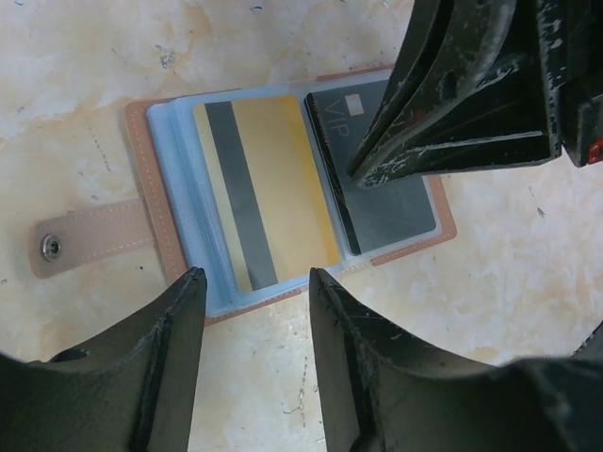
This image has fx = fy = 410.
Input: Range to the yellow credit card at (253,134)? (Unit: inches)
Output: 7.4
